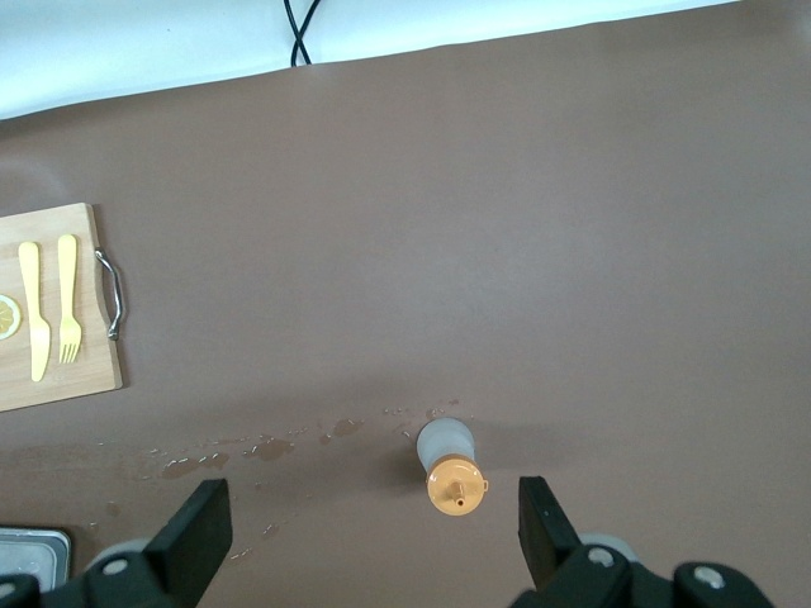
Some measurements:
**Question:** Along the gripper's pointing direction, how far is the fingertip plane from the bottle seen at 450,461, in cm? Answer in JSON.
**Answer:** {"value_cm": 29.1}

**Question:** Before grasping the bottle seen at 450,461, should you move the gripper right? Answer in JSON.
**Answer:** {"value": true}

